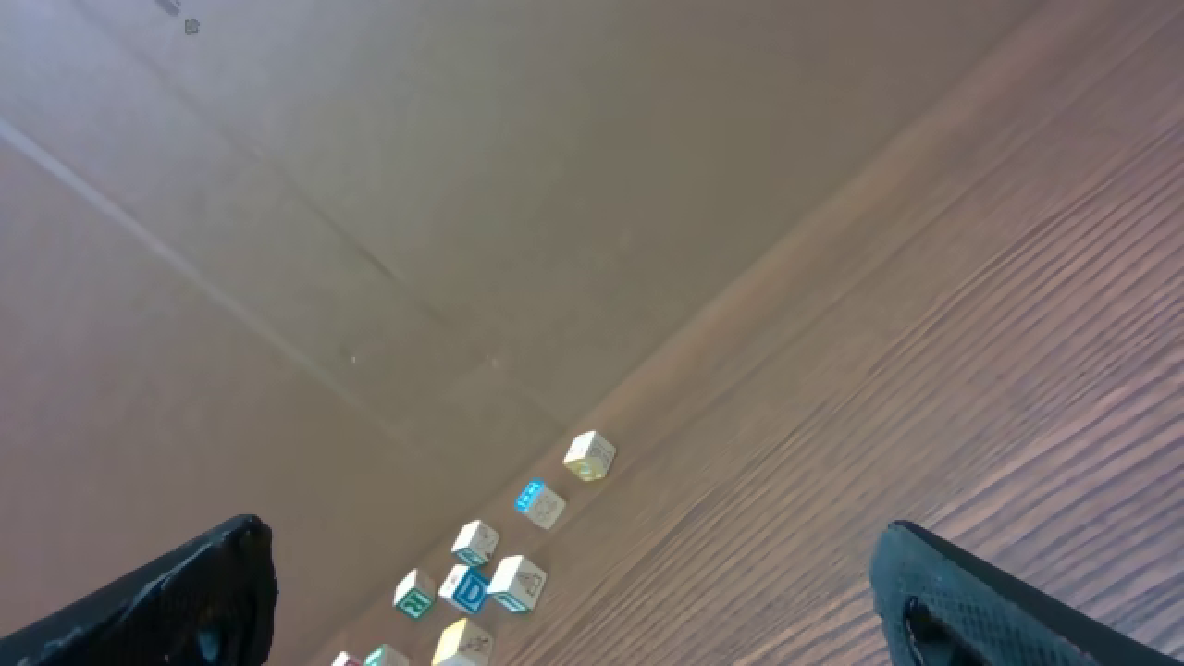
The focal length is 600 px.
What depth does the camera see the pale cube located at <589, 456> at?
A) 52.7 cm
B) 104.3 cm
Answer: A
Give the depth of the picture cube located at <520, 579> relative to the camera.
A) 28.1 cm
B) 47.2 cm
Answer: B
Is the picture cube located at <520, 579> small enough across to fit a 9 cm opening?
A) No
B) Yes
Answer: B
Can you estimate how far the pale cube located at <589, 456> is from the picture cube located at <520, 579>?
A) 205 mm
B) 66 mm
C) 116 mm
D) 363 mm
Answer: C
